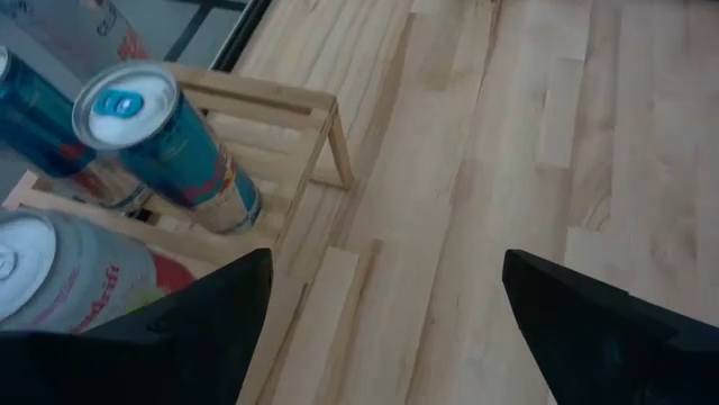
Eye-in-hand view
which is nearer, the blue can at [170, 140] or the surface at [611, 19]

Going with the blue can at [170, 140].

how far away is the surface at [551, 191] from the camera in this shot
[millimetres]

It's roughly 459 mm from the lens.

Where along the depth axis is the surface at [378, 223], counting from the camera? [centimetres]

Roughly 46.2 cm.

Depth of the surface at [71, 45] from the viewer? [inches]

Somewhere near 9.5 in.

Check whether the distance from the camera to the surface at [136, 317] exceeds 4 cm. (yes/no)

Yes

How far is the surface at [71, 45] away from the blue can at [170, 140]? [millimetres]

roughly 134 mm

